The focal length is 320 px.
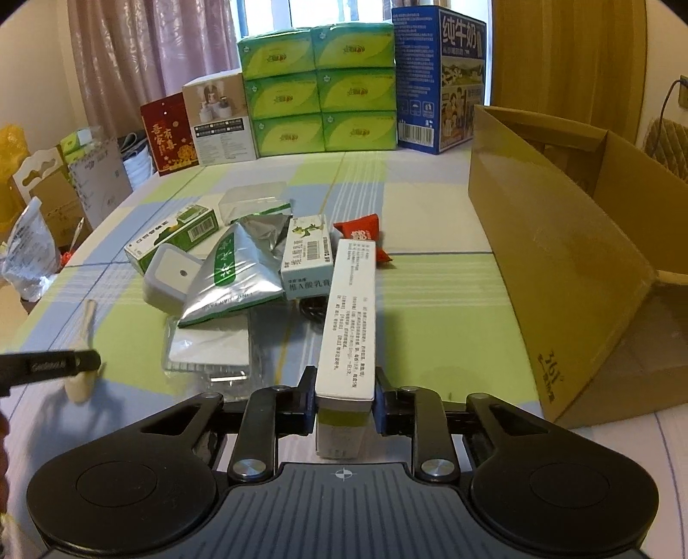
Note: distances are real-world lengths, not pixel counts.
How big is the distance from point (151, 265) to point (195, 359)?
0.11 metres

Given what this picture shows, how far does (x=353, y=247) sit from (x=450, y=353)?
0.376ft

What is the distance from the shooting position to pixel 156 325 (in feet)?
0.89

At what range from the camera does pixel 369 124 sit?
0.51 m

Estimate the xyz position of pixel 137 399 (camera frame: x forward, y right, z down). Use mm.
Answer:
(209, -162, 79)

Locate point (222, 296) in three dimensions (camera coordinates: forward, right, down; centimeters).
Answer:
(22.7, -8.9, -0.2)

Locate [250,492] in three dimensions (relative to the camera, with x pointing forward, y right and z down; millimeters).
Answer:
(50, -17, 35)

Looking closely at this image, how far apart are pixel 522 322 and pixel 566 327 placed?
7.2 cm

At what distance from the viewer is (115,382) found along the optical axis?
0.724ft

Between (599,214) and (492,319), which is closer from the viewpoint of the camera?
(599,214)

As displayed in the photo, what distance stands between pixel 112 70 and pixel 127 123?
0.35 meters

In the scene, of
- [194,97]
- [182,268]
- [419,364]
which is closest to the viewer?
[419,364]

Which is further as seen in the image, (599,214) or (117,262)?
(117,262)

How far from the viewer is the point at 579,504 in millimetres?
37

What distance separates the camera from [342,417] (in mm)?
115

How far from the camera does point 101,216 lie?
96.0 cm

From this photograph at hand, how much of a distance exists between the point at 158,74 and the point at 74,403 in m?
1.62

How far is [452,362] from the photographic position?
0.22 meters

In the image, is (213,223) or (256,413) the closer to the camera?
(256,413)

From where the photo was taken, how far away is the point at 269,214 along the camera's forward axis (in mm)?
331

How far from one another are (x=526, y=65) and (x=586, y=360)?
0.71m

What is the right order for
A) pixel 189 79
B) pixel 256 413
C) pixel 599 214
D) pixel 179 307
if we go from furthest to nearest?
pixel 189 79, pixel 179 307, pixel 599 214, pixel 256 413

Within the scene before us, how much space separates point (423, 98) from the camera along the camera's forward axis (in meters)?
0.47
